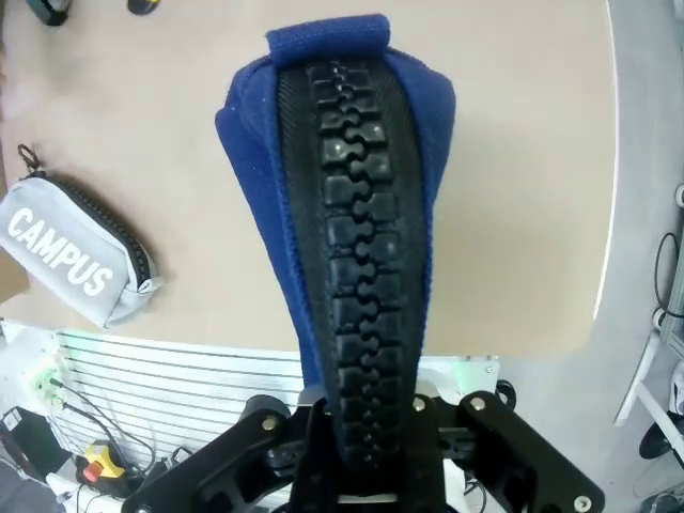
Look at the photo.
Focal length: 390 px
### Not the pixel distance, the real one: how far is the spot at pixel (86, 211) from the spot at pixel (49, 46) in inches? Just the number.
8.9

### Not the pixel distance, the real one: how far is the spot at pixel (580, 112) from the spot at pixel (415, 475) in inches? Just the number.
13.0

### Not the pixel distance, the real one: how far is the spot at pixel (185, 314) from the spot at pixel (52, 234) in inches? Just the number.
6.9

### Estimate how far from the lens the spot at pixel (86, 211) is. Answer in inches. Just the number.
12.9

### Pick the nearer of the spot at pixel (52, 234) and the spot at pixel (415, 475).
spot at pixel (415, 475)

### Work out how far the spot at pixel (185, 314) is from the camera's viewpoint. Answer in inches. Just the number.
15.4

